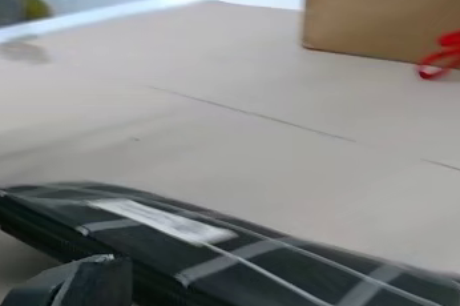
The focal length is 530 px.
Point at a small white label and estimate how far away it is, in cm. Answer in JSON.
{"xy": [192, 232], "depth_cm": 20.2}
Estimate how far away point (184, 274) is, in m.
0.170
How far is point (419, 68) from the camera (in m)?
0.504
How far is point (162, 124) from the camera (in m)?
0.419
